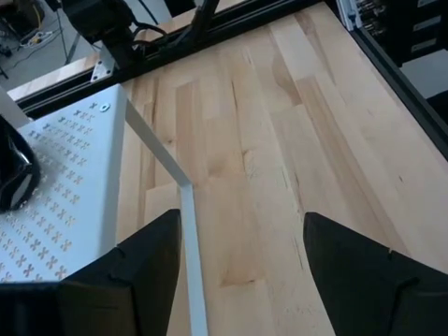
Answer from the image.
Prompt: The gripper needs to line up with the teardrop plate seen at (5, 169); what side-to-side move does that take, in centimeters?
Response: left by 15.8 cm

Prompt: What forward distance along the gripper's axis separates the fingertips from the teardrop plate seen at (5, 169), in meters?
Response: 0.100 m

